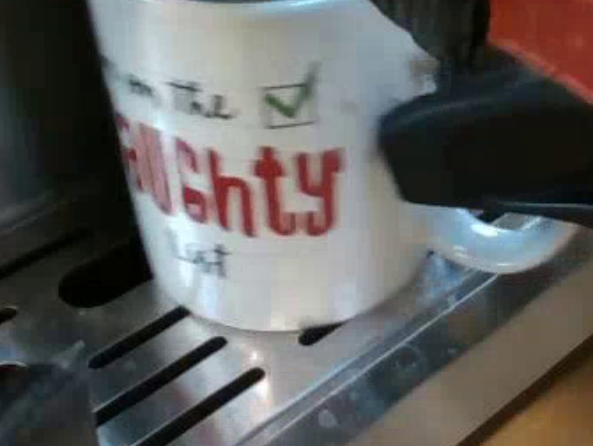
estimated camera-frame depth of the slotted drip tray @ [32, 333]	0.284 m
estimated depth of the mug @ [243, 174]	0.249 m
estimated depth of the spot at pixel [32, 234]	0.311 m
